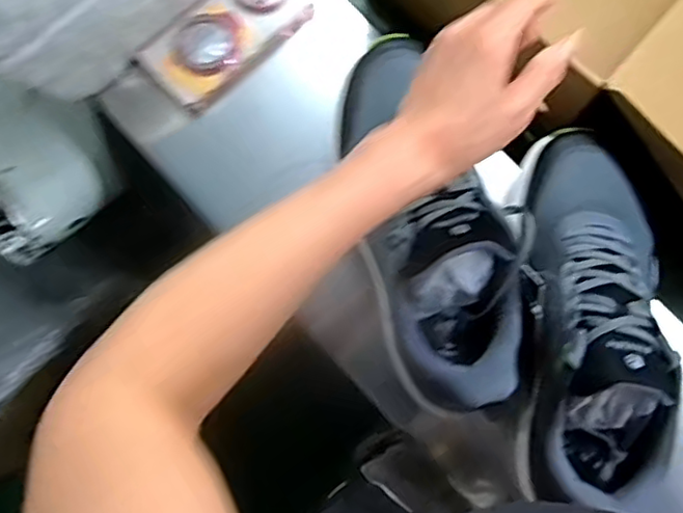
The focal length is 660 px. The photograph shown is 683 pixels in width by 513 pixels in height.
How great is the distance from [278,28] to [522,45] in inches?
13.05

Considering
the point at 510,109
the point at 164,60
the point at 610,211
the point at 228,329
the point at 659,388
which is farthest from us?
the point at 164,60

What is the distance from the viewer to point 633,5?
75.2 centimetres

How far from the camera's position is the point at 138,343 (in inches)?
11.84

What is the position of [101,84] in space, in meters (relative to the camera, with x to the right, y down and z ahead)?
(-0.221, -0.161, 0.628)

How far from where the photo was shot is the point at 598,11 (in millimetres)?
775

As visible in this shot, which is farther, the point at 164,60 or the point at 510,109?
the point at 164,60

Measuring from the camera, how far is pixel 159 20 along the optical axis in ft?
2.037

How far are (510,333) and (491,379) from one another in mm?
36

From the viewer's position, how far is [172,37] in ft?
2.010

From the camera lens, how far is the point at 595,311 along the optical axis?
17.06 inches

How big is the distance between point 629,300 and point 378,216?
213 mm

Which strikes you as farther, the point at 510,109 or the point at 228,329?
the point at 510,109

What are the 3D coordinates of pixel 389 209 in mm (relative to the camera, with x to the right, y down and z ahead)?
(26, -25, 345)

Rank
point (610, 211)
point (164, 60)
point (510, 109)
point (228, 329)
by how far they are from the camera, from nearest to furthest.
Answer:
1. point (228, 329)
2. point (510, 109)
3. point (610, 211)
4. point (164, 60)

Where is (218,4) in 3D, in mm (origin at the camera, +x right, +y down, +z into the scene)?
(-113, -235, 616)

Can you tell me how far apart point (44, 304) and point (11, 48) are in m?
0.571

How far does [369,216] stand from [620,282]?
0.217 metres

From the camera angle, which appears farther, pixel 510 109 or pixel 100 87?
pixel 100 87

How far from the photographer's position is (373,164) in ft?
1.106

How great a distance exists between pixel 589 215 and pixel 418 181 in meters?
0.206

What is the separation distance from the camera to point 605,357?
0.411m

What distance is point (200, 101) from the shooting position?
1.985 ft
